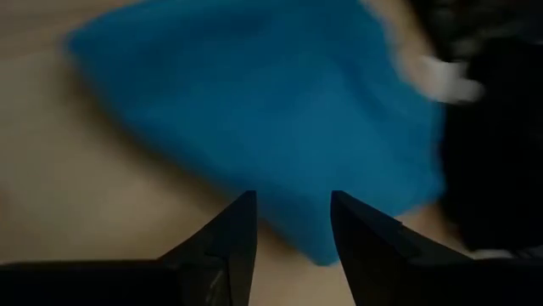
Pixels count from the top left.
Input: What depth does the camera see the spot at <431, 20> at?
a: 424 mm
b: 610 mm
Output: a
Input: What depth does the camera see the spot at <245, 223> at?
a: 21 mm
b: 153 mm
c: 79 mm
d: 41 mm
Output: c
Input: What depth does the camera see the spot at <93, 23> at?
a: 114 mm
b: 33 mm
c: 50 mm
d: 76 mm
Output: a
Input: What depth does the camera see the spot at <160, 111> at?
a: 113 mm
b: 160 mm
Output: a
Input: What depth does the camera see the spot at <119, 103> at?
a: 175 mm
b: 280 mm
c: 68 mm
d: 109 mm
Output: d
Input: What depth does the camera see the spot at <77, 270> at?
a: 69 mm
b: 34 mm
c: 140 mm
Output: b
